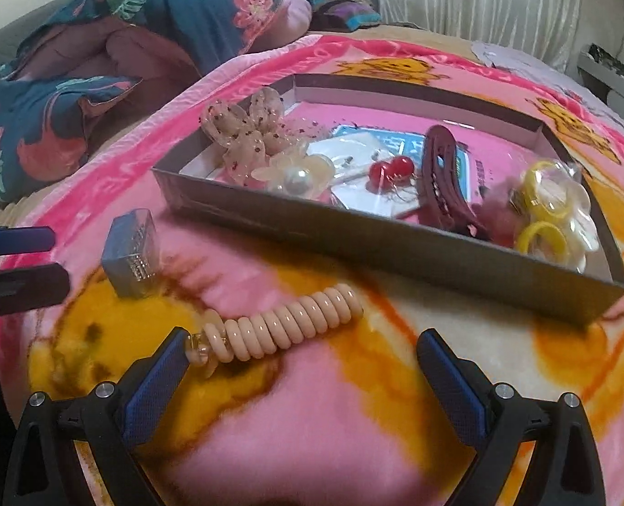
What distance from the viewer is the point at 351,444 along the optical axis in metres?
0.09

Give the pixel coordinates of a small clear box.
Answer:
(131,255)

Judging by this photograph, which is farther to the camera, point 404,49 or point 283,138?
point 404,49

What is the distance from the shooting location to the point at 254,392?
102 mm

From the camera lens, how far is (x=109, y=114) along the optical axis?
1.281ft

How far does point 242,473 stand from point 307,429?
32 mm

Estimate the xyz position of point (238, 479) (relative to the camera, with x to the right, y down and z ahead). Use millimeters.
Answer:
(-27, 85, 76)

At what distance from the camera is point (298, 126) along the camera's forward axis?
211 millimetres

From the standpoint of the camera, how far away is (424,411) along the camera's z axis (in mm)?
92

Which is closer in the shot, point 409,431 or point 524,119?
point 409,431

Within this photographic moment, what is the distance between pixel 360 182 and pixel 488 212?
0.09 m

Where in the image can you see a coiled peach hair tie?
[289,324]

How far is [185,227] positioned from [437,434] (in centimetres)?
18.3

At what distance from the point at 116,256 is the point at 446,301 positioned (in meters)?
0.17

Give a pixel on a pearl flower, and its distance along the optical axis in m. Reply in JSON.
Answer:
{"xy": [296, 178], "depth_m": 0.142}

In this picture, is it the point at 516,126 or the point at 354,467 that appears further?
the point at 516,126

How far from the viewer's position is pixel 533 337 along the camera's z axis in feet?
0.34

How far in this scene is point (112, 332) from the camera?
0.12 m

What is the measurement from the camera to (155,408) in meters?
0.07

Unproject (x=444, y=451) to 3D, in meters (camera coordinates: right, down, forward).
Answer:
(0.052, 0.076, 0.079)
